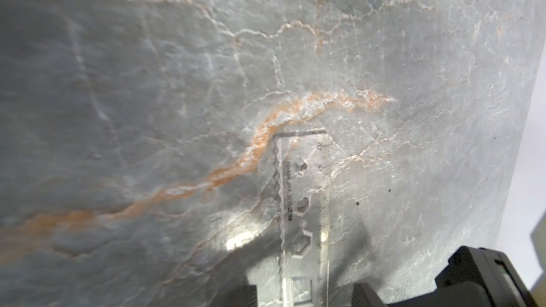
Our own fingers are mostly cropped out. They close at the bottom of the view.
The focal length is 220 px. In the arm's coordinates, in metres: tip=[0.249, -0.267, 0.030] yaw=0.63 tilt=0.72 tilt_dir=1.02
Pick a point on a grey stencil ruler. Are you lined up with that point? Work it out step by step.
Grey stencil ruler: at (305, 164)
Going straight down, the gripper lands at: (279, 276)
Gap right in the picture: about 0.016 m
Gap up in the picture: about 0.050 m
Picture right, in the arm's axes = (cos(yaw), sin(yaw)) = (cos(0.63), sin(0.63)) = (0.808, 0.589)
Picture up, in the arm's axes = (-sin(yaw), cos(yaw)) = (-0.589, 0.808)
Move = gap right * picture right + gap up * picture up = 0.016 * (0.808, 0.589) + 0.050 * (-0.589, 0.808) = (-0.017, 0.050) m
Target = tip + move = (0.249, -0.267) + (-0.017, 0.050) = (0.232, -0.217) m
Distance to move = sqrt((-0.017)^2 + 0.050^2) = 0.053 m
Lined up (within 0.02 m)? 0.053 >= 0.02, so no
